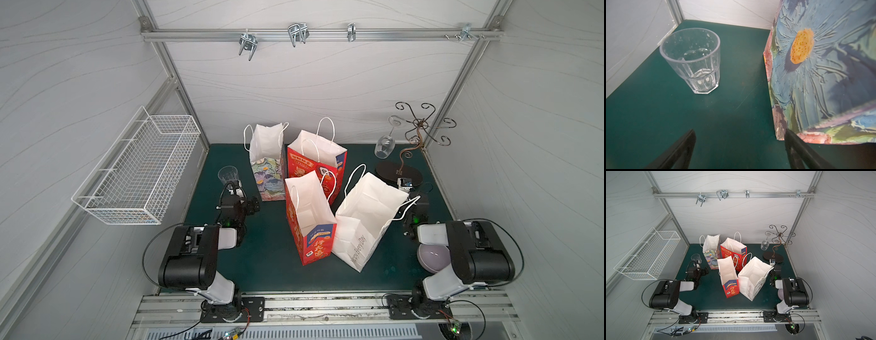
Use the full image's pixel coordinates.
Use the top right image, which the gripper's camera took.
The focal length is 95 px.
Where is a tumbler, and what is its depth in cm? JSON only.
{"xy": [691, 62], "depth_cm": 12.5}
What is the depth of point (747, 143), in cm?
14.6
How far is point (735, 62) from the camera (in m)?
0.25
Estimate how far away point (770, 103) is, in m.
0.19
